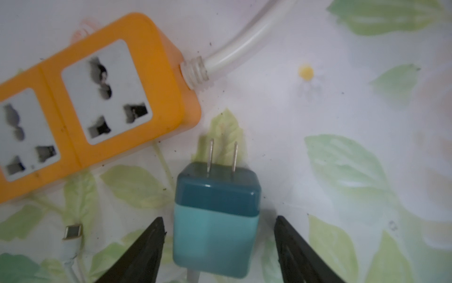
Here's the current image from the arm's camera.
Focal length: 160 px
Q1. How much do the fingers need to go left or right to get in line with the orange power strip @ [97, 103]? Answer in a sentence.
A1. Lining my fingers up with the orange power strip @ [97, 103] takes a sideways move of 5.5 cm left.

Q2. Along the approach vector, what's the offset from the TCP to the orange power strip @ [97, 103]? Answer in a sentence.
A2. The axial distance from the jaws to the orange power strip @ [97, 103] is 0.7 cm.

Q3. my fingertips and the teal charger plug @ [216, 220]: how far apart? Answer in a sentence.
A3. The separation between the fingertips and the teal charger plug @ [216, 220] measures 2.1 cm.

